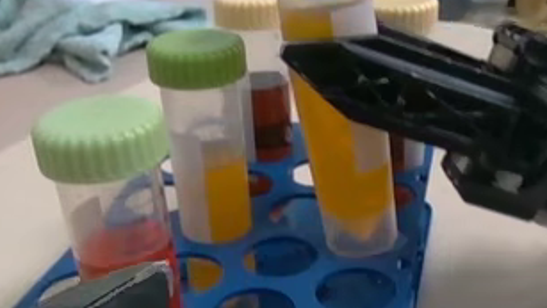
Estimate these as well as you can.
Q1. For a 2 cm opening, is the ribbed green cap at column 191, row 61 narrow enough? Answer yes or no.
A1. no

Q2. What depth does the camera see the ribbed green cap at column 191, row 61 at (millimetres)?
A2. 235 mm

